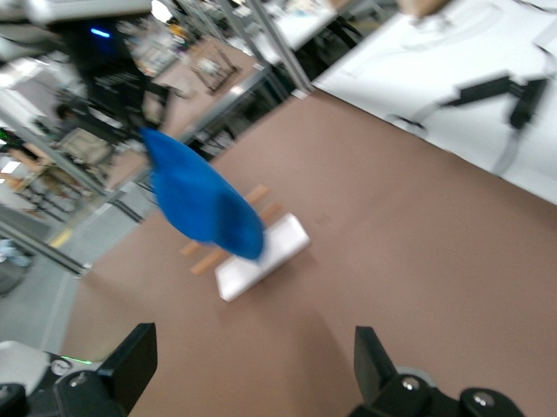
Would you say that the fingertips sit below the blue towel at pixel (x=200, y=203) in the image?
yes
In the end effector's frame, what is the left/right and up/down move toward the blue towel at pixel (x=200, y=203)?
0.083 meters to the left, 0.039 meters up
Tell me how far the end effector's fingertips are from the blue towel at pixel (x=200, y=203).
0.265 meters
